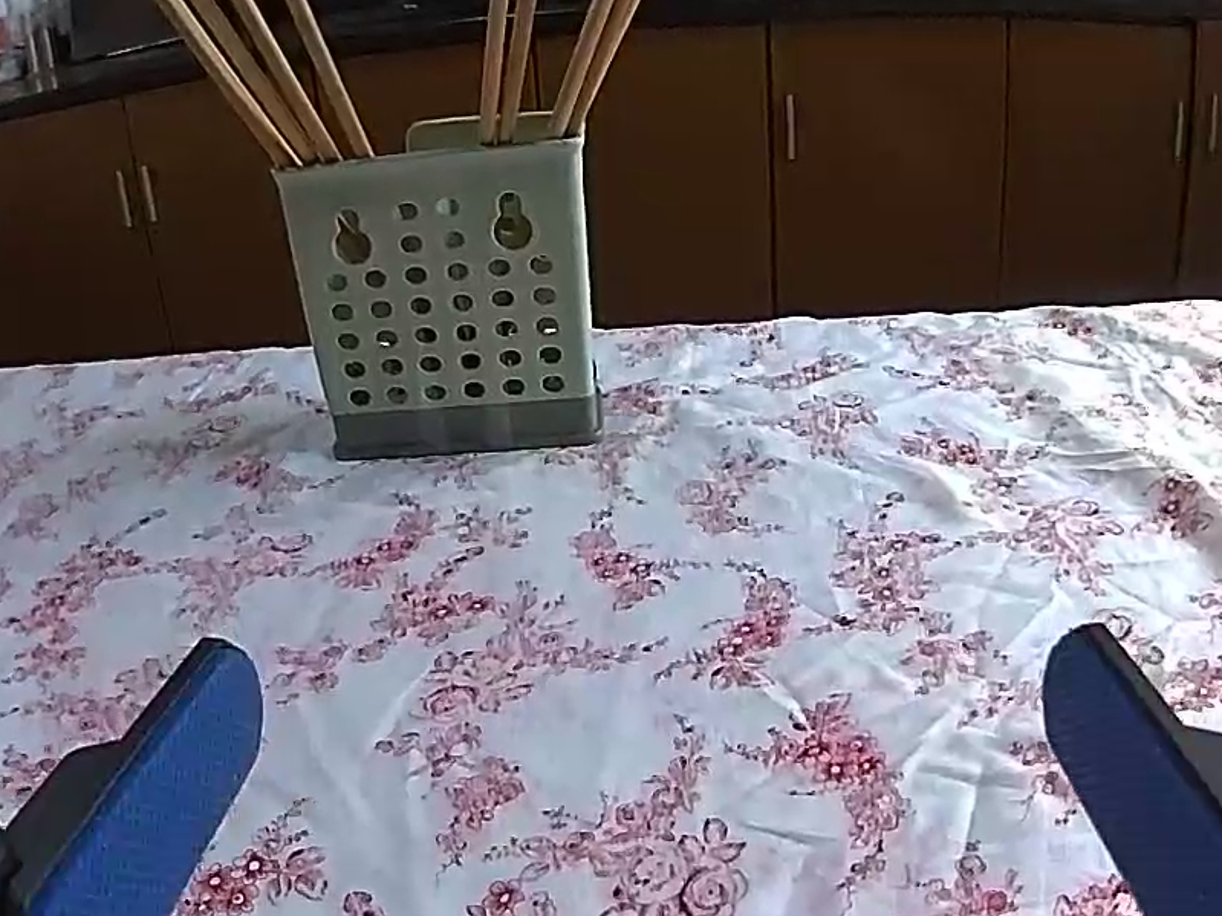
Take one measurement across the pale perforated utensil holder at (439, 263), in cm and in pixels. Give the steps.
True span ≈ 12.7 cm
Edges: (302, 297), (587, 277)
Span in pixels = √((587 − 302)² + (297 − 277)²) = 286 px
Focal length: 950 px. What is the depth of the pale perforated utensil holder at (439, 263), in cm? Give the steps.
Distance = focal length × true span ÷ span in pixels = 950 × 12.7 ÷ 286 = 42.2 cm
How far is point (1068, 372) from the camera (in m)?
0.48
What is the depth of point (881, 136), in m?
1.52
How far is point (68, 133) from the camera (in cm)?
146.9
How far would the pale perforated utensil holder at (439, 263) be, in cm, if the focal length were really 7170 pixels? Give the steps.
Distance = focal length × true span ÷ span in pixels = 7170 × 12.7 ÷ 286 = 318.4 cm
